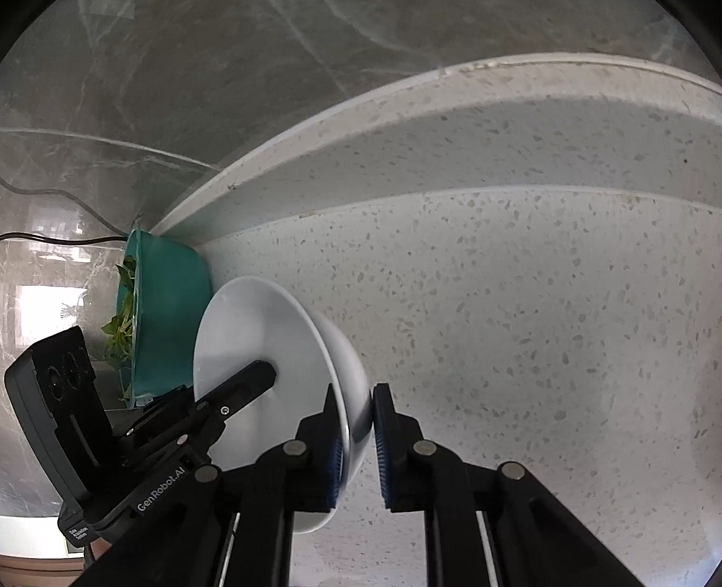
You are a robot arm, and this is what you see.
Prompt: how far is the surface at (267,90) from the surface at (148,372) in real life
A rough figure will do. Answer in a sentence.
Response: The direct distance between the surface at (148,372) and the surface at (267,90) works out to 23 centimetres.

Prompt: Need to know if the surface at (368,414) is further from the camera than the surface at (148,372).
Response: no

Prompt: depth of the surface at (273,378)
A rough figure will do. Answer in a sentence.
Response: The surface at (273,378) is at a depth of 16 centimetres.

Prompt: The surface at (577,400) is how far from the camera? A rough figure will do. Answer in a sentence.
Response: Looking through the camera, the surface at (577,400) is about 9 centimetres away.

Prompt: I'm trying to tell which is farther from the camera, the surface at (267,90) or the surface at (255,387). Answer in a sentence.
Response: Between the surface at (267,90) and the surface at (255,387), the one lying at greater depth is the surface at (255,387).

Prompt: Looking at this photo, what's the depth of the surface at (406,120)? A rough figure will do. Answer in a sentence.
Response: The surface at (406,120) is at a depth of 9 centimetres.

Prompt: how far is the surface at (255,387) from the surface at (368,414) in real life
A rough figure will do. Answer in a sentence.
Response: The surface at (368,414) and the surface at (255,387) are 8 centimetres apart.

